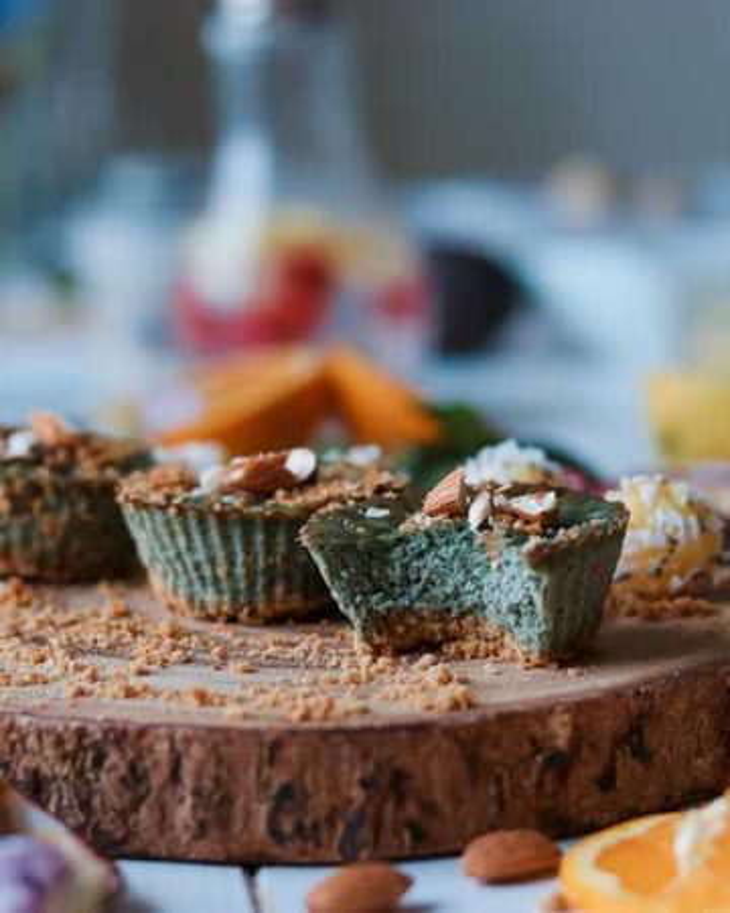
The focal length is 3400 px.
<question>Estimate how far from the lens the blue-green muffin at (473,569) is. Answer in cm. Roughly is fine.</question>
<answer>72</answer>
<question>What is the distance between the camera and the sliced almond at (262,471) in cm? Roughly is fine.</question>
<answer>76</answer>
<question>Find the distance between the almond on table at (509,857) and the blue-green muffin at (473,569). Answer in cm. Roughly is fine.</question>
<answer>7</answer>
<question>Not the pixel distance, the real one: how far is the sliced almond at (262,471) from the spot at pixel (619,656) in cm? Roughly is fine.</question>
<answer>10</answer>
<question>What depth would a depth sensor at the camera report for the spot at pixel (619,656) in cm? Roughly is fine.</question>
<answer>72</answer>
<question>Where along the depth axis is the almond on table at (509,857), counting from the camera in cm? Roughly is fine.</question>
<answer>68</answer>
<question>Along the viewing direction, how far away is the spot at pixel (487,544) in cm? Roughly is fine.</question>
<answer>71</answer>
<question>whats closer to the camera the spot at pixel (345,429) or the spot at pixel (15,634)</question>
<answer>spot at pixel (15,634)</answer>
